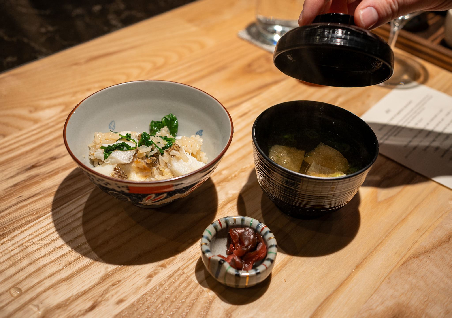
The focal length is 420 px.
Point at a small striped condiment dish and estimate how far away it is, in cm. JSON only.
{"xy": [219, 247], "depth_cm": 33.0}
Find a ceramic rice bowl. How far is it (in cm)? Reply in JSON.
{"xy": [138, 118], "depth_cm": 42.0}
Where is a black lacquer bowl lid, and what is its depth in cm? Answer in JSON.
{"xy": [334, 53], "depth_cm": 35.5}
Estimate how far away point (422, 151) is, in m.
0.453
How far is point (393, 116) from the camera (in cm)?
49.9
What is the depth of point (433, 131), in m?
0.479
